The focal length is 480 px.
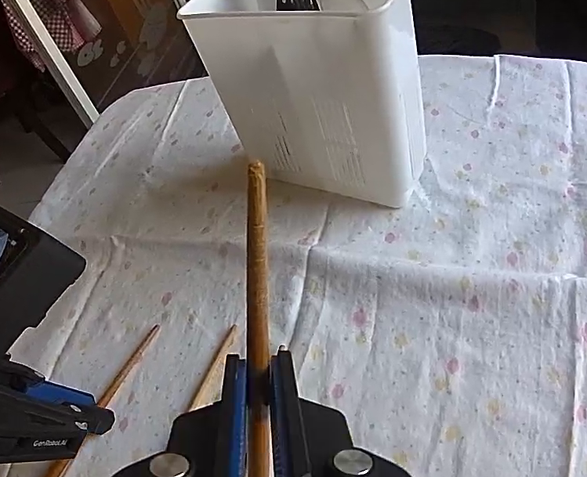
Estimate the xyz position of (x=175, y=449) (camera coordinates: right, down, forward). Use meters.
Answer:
(-0.023, 0.042, 0.089)

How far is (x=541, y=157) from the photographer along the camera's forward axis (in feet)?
1.129

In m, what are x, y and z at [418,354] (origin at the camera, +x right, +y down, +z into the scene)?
(0.075, 0.068, 0.275)

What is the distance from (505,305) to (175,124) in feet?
1.237

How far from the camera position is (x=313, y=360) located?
288mm

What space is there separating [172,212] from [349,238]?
0.159 metres

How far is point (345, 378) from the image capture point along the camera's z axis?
0.907 ft

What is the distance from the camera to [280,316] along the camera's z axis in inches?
12.38

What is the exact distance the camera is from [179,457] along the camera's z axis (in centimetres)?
8.2

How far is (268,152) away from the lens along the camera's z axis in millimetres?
370

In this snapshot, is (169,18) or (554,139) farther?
(169,18)

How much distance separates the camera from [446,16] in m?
1.756

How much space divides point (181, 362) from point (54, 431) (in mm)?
125

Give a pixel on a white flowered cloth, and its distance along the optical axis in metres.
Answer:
(527, 327), 0.265 metres

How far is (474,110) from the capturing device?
1.297ft

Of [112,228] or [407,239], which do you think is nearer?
[407,239]

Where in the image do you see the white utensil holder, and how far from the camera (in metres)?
(317, 90), 0.286 metres

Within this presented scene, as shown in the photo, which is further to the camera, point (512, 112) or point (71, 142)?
point (71, 142)

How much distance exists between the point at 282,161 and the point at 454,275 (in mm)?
158
